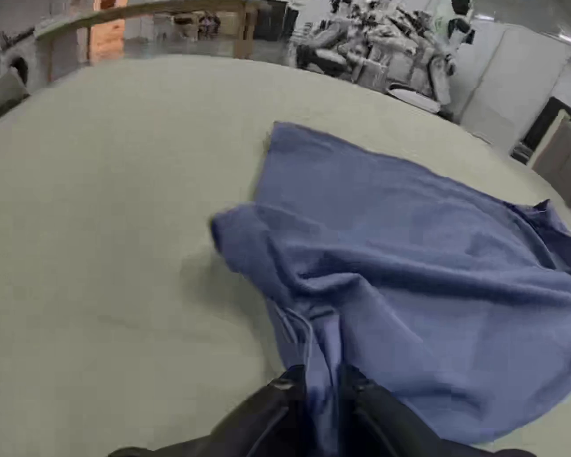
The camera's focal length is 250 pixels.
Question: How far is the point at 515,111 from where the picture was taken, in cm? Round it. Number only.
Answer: 173

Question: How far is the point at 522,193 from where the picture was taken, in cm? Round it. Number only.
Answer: 44

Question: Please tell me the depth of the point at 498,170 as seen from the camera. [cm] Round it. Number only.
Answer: 50

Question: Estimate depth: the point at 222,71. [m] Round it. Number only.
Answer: 0.55

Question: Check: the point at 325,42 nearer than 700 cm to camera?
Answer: Yes.

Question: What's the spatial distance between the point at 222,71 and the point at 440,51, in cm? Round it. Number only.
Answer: 208

